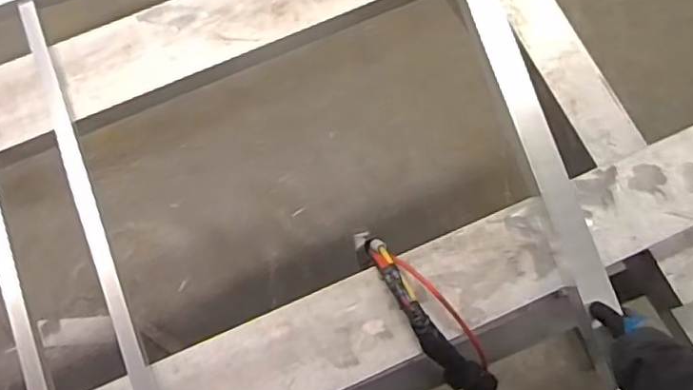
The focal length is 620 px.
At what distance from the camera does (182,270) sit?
1.67 metres

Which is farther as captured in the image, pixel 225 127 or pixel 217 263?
pixel 225 127

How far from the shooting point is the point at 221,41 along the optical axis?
1.06m

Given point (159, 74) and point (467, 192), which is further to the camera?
point (467, 192)

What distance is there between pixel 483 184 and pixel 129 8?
56.51 inches

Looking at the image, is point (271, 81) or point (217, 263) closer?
point (217, 263)

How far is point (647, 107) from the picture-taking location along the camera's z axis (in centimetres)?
182.0

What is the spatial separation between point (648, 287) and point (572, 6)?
108.8 cm

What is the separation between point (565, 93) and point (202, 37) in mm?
633

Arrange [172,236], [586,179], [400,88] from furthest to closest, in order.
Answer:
[400,88] > [172,236] > [586,179]

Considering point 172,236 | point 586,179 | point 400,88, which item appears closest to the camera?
point 586,179

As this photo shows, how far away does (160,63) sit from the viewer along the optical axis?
105.8cm

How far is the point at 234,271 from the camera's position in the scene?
1.68 metres

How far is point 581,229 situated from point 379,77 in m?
1.25

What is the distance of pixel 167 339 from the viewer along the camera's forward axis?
163.1cm

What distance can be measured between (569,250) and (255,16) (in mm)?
646

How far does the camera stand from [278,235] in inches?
66.91

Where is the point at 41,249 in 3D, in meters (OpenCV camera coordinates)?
(-0.748, 0.136, 1.564)

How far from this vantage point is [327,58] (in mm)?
2054

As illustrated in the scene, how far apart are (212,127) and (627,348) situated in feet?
5.03

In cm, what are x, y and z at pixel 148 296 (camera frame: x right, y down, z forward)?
(-52.1, 26.8, 164.8)

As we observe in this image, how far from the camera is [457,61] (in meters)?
1.84

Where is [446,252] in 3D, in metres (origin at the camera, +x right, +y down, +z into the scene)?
(0.157, 0.090, 0.950)
